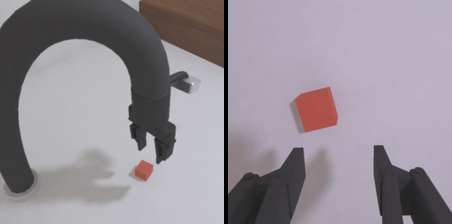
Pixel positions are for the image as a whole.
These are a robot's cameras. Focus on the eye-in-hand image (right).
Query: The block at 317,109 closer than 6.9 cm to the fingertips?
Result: No
